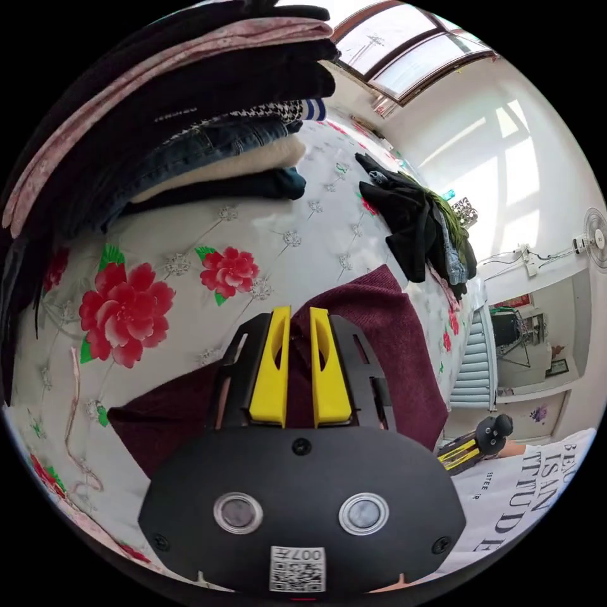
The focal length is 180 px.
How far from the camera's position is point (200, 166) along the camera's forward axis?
182 millimetres

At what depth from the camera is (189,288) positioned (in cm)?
23.3

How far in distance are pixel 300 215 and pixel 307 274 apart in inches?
5.93

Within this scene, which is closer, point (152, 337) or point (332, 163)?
point (152, 337)

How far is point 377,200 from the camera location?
551 millimetres

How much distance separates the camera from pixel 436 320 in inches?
22.86

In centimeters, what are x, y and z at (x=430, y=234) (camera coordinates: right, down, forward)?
(49.6, -29.4, 56.5)

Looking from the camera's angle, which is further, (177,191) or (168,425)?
(177,191)

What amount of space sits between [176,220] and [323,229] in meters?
0.316

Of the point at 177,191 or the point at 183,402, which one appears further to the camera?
the point at 177,191

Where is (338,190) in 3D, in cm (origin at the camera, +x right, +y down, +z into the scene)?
(10.6, -37.9, 49.2)

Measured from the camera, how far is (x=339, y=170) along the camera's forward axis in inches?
21.67

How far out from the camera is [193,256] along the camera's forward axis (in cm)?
24.6

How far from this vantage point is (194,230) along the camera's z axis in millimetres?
254

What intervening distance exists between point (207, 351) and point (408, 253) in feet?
2.064

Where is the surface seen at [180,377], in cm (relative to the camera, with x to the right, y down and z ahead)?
(-17.0, 9.2, 19.7)

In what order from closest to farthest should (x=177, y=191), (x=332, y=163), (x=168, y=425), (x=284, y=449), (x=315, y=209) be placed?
(x=284, y=449) → (x=168, y=425) → (x=177, y=191) → (x=315, y=209) → (x=332, y=163)

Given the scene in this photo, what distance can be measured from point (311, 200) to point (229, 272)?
0.296 metres

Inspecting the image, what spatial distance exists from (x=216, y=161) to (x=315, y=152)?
528mm

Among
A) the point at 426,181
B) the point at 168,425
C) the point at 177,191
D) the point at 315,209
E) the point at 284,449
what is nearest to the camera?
the point at 284,449

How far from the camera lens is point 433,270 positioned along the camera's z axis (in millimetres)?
679

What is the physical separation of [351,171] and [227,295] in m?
0.729

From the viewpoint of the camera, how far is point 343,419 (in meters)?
0.062
